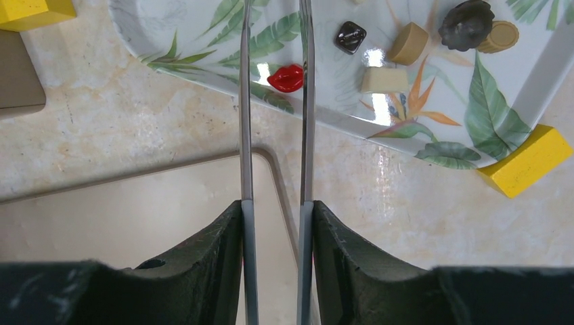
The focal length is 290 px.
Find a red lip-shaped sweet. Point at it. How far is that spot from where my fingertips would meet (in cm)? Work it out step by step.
Where the fingertips would meet: pixel (279, 204), depth ≈ 14.9 cm
Red lip-shaped sweet: pixel (285, 80), depth ≈ 21.0 cm
Ahead = object depth - fingertip depth = 21.0 - 14.9 = 6.1 cm
Right of the fingertips ≈ 0.3 cm
Down from the fingertips ≈ -8.0 cm
Total distance = sqrt(ahead^2 + right^2 + down^2) = sqrt(6.1^2 + 0.3^2 + (-8.0)^2) = 10.1 cm
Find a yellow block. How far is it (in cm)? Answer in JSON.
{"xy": [515, 172], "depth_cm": 20.4}
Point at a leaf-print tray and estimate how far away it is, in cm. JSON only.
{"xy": [461, 121], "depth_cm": 21.8}
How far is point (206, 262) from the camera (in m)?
0.073
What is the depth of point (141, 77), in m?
0.230
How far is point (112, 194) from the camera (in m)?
0.261
